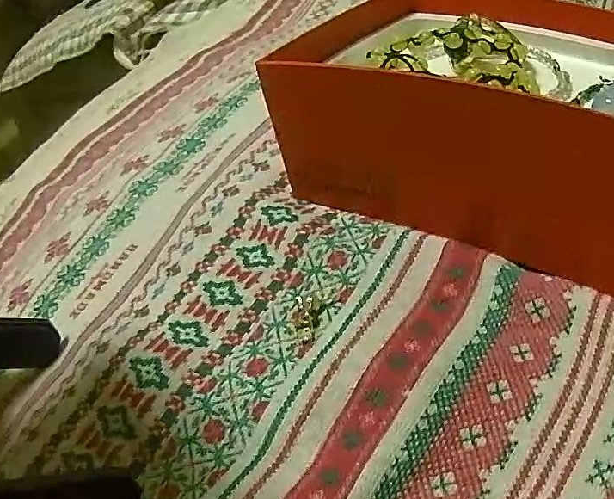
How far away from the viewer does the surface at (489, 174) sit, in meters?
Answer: 0.14 meters
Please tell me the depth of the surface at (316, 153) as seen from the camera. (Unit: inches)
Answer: 7 inches
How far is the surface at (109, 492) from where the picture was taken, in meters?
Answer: 0.12 meters
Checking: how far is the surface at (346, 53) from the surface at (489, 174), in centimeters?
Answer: 8 centimeters
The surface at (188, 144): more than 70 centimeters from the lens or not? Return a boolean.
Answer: false
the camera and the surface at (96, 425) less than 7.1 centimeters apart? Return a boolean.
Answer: false
